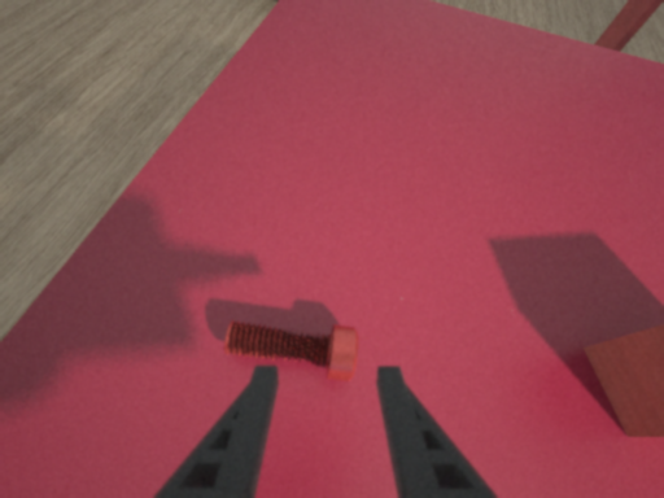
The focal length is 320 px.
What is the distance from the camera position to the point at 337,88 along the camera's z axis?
27.3cm

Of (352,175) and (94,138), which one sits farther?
(94,138)

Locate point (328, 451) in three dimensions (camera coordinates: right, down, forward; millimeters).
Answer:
(-1, 90, 143)

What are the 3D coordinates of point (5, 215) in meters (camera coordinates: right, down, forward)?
(-1.013, -0.103, 1.003)

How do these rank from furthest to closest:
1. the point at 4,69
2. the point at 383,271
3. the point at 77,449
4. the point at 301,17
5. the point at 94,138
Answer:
1. the point at 4,69
2. the point at 94,138
3. the point at 301,17
4. the point at 383,271
5. the point at 77,449

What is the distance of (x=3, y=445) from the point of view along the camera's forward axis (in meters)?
0.131

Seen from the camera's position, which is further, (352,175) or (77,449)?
(352,175)

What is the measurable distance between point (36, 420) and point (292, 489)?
112 millimetres

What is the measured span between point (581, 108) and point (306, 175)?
0.904ft

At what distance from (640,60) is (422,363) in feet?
1.475

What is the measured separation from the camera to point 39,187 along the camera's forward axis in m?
1.067

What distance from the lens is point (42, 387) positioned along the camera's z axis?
0.143 m

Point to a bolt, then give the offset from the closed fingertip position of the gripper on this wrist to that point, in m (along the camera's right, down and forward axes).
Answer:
(297, 346), offset (-0.014, 0.006, 0.049)

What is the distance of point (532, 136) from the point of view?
272 mm

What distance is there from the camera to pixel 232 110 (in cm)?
24.5

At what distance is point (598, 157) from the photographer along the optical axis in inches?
10.56

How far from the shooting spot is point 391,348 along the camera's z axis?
0.556ft

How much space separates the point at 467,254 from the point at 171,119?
1.404m
